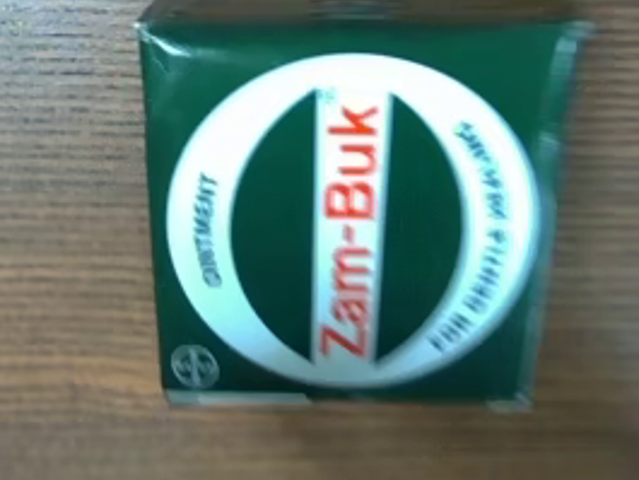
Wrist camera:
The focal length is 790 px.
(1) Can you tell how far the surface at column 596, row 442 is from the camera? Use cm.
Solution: 17
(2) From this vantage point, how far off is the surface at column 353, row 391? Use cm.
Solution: 14
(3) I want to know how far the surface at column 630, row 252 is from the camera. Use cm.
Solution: 15
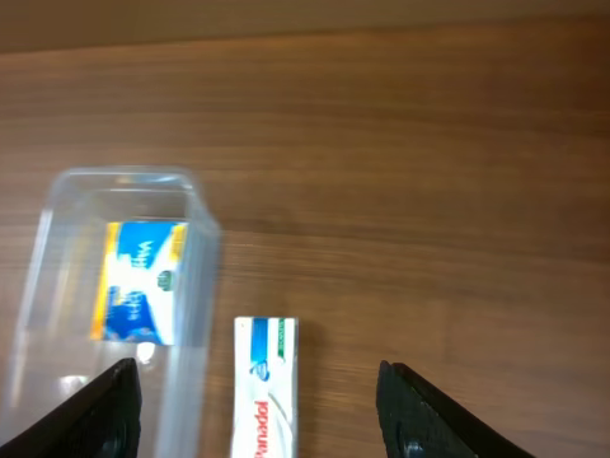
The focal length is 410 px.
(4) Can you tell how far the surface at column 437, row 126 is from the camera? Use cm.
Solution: 42
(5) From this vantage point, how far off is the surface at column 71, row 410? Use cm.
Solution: 6
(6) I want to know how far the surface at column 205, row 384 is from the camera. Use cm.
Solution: 37
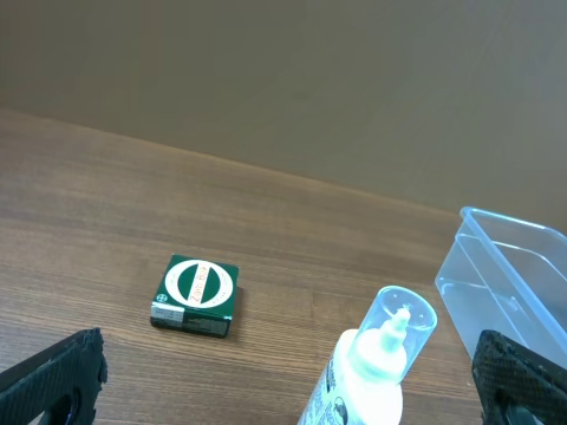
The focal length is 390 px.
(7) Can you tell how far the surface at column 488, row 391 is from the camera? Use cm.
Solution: 9
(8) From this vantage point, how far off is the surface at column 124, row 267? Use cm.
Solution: 35
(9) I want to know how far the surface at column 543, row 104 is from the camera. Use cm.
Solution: 56
